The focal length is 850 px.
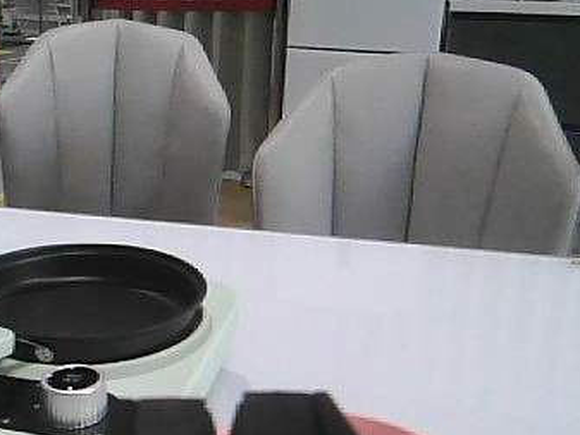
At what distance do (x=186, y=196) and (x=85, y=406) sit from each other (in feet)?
4.570

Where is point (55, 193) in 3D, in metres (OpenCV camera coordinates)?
(-0.504, -0.052, 1.787)

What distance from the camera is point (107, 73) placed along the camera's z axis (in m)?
1.821

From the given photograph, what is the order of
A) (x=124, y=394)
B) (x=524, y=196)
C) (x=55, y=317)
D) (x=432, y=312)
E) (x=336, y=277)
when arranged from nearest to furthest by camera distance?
(x=124, y=394) → (x=55, y=317) → (x=432, y=312) → (x=336, y=277) → (x=524, y=196)

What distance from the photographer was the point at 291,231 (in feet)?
4.347

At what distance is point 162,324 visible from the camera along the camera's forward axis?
485 millimetres

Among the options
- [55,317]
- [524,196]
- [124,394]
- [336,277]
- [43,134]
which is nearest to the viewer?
[124,394]

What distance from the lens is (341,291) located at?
776 millimetres

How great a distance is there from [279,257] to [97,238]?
0.196m

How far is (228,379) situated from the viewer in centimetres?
59.0

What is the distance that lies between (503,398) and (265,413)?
52.5 cm

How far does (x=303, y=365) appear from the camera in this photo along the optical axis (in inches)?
24.51

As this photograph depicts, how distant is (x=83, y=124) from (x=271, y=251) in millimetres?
1052

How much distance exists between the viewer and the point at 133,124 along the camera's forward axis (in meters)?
1.818

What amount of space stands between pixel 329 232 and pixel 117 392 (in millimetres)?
940

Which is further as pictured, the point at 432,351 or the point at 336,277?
the point at 336,277

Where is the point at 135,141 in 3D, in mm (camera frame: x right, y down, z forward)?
(-336, -165, 1821)

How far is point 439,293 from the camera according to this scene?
787mm

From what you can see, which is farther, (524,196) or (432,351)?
(524,196)

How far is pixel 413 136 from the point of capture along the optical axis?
1.378 meters

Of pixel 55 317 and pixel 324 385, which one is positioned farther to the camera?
pixel 324 385

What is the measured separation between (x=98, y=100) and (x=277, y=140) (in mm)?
652

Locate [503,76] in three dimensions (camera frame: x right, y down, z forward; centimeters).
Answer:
(32.3, -21.5, 134.4)
